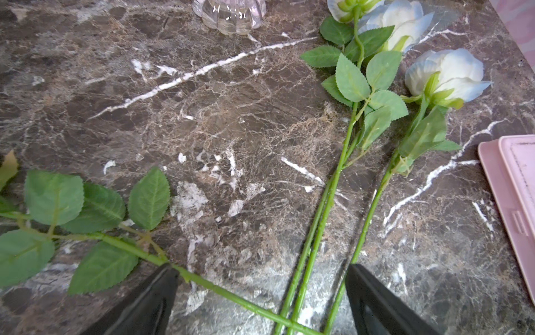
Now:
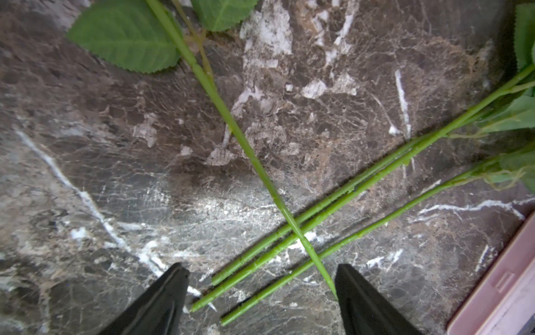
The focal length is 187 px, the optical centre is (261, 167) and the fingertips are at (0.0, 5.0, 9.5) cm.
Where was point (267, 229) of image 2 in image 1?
[266, 333]
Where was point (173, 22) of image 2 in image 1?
[127, 241]
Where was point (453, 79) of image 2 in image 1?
[322, 134]
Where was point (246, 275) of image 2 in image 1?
out of view
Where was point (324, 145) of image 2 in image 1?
[266, 234]
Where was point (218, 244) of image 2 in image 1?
out of view
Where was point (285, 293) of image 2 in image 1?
out of view
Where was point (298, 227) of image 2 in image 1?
[288, 318]
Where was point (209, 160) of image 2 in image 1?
[189, 309]
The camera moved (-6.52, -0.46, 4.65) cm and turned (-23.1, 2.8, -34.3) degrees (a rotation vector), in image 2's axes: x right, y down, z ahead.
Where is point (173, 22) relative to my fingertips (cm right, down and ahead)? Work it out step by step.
Same point in image 1: (127, 241)
Lens distortion: small
With the camera's turn undone = (127, 241) rotated by (23.1, -2.8, 34.3) degrees = (114, 74)
Parallax in x = 114 − 173 = -59 px
Pixels from centre = 114 − 261 = -147 px
Depth = (focal length × move right − pixels from centre × move ahead) ÷ parallax = (187 × (-6.52) − (-147) × 4.65) ÷ (-59) = (-1219.24 − (-683.55)) ÷ (-59) = -535.69 ÷ (-59) = 9.1 cm
Right of the camera ≈ -4.2 cm
Down from the camera ≈ -6.6 cm
Offset = (right, down, depth) − fingertips = (-4.2, -6.6, 9.1) − (0.0, 5.0, 9.5) = (-4.2, -11.6, -0.4) cm
Between the fingers? no
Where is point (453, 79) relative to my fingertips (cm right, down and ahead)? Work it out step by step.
Same point in image 1: (322, 134)
Lens distortion: small
With the camera's turn undone = (322, 134) rotated by (23.1, -2.8, 34.3) degrees = (351, 97)
Parallax in x = 351 − 453 = -102 px
Pixels from centre = 351 − 261 = 90 px
Depth = (focal length × move right − pixels from centre × move ahead) ÷ parallax = (187 × (-6.52) − 90 × 4.65) ÷ (-102) = (-1219.24 − 418.5) ÷ (-102) = -1637.74 ÷ (-102) = 16.1 cm
Right of the camera ≈ 16.6 cm
Down from the camera ≈ -7.1 cm
Offset = (right, down, depth) − fingertips = (16.6, -7.1, 16.1) − (0.0, 5.0, 9.5) = (16.6, -12.1, 6.6) cm
Between the fingers? no
